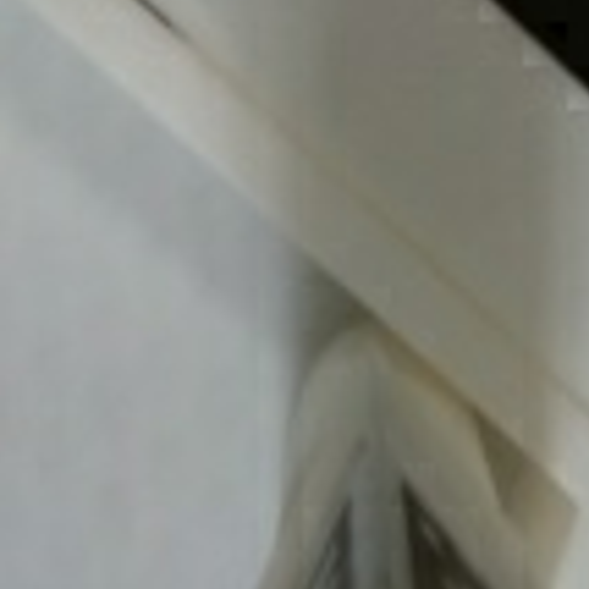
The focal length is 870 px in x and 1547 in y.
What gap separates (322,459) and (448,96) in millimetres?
31

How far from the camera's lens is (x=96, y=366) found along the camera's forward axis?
0.471 feet

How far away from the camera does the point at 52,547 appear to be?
0.485 feet

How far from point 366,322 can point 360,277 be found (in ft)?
0.067

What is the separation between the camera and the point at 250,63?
0.111 meters

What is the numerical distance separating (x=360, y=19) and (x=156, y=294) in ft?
0.160

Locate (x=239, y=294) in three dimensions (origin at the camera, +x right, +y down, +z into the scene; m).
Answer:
(-0.009, 0.000, 0.141)

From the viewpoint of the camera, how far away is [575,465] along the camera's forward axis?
11.4 centimetres

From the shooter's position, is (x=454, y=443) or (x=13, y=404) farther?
(x=13, y=404)

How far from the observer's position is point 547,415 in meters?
0.113

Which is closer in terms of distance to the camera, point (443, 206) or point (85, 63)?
point (443, 206)

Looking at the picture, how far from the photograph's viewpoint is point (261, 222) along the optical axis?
0.139 metres

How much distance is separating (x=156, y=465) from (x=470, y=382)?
0.056 metres

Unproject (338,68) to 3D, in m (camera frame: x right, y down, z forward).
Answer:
(0.006, -0.016, 0.110)

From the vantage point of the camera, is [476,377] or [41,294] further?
[41,294]

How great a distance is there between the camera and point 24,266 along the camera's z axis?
0.142m

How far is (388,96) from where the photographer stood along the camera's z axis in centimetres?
11.0

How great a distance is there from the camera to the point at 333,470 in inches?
4.04

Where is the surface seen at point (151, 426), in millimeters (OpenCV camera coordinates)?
(-23, 12, 144)

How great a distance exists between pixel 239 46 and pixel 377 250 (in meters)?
0.023
